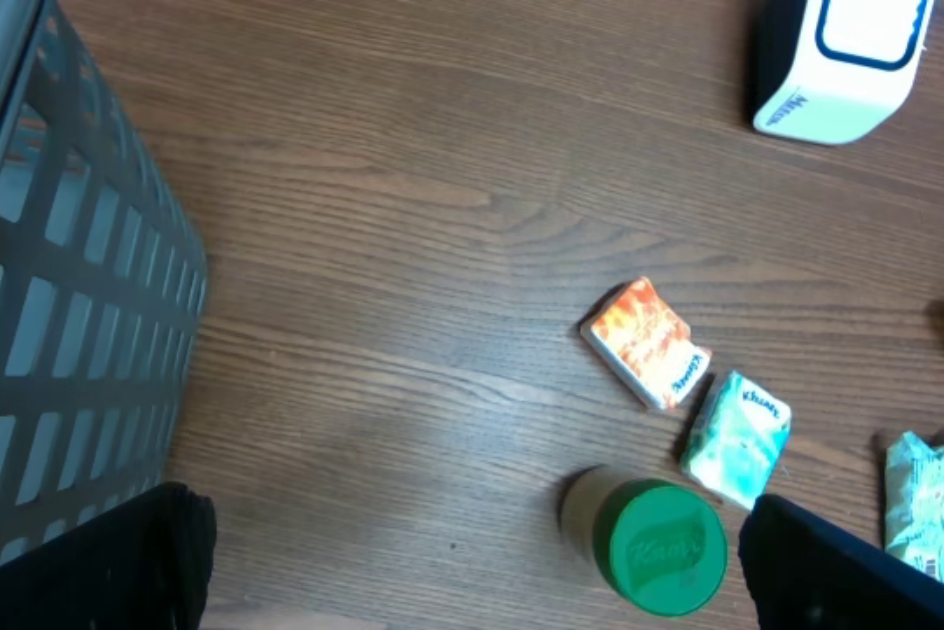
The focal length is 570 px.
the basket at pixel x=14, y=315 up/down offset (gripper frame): 11 millimeters up
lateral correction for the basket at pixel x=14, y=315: left
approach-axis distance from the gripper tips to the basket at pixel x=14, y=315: 53 millimeters
